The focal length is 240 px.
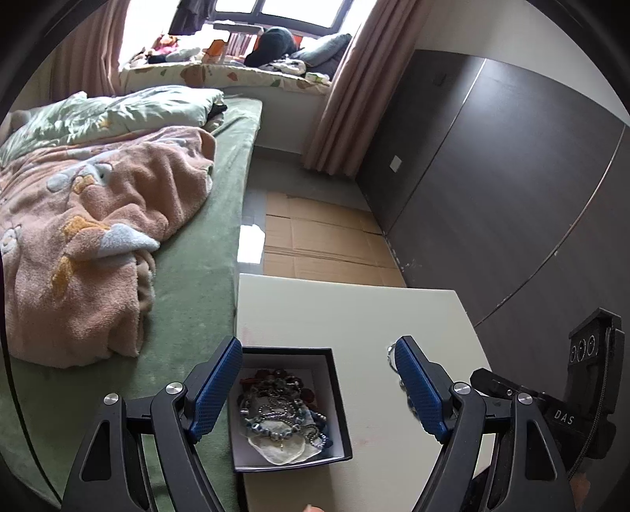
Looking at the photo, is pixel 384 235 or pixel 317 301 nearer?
pixel 317 301

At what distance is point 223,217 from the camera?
1.334ft

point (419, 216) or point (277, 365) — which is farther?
point (419, 216)

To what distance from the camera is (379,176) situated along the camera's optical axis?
1.461m

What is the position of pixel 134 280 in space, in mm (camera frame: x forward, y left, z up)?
(216, 205, -7)

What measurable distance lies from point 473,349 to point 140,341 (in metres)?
0.527

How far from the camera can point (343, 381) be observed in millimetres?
278

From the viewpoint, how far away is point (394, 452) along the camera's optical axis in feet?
0.742

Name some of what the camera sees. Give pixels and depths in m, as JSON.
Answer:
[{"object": "black box", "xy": [336, 396], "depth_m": 0.208}, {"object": "counter", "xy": [354, 311], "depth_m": 0.358}]

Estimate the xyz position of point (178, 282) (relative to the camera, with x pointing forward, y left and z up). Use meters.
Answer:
(0.287, 0.185, -0.011)

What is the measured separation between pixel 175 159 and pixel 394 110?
149.8 cm

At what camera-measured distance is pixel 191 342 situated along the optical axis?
0.245 m

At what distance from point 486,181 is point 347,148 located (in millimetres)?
1046

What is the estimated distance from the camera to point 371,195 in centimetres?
154.8

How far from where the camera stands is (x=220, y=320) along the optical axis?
0.280m

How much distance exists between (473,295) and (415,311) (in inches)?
21.38

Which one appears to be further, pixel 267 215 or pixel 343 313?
pixel 267 215

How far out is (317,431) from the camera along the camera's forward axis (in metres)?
0.204
